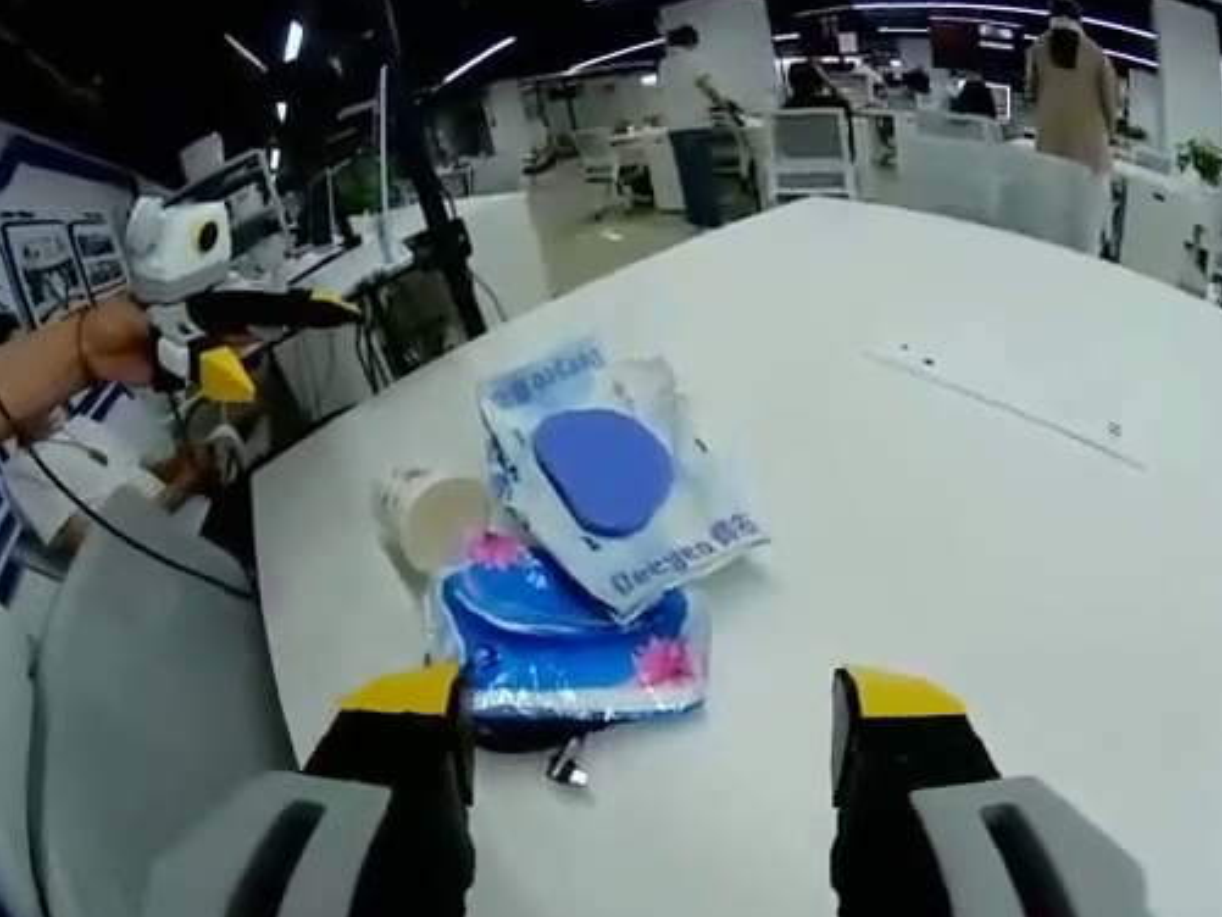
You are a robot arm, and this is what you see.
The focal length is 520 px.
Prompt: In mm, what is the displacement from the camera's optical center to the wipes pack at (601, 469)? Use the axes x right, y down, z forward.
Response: (-26, 17, 319)

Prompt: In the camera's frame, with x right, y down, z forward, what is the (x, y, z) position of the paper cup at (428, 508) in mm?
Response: (-141, 43, 315)

